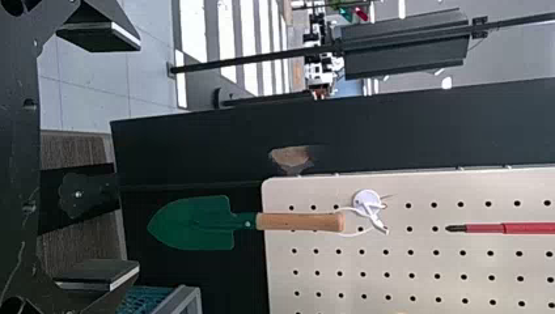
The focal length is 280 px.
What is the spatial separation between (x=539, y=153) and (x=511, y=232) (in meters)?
0.158

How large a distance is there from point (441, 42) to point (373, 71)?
1.341 ft

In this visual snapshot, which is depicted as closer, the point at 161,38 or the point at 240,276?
the point at 240,276

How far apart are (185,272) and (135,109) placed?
1.414m

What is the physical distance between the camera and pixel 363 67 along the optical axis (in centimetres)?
188.7

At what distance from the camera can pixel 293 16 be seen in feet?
19.151

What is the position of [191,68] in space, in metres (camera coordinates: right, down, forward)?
(-0.600, -0.610, 1.969)

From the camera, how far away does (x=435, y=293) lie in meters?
0.344

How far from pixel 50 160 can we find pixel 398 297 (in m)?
0.549

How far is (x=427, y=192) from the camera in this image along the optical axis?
342mm

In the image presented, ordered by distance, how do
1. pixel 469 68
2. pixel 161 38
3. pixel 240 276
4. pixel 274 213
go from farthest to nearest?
pixel 469 68, pixel 161 38, pixel 240 276, pixel 274 213

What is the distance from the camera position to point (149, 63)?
176.7 centimetres

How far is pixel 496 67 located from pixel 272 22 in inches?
130.95

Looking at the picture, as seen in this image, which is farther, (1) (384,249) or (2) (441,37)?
(2) (441,37)

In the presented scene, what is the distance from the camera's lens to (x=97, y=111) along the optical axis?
136.8 centimetres

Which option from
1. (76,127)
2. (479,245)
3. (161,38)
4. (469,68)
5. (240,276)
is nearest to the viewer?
(479,245)

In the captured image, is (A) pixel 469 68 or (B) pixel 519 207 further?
(A) pixel 469 68

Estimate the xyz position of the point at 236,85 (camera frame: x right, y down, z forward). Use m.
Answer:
(-0.467, -0.793, 3.188)

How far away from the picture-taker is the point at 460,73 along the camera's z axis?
3.934 meters

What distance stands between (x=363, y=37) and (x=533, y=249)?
5.907 ft

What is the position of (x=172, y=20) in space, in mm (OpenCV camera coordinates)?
(-760, -978, 2023)

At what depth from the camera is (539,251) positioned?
0.319 metres

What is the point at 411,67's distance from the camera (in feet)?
5.802
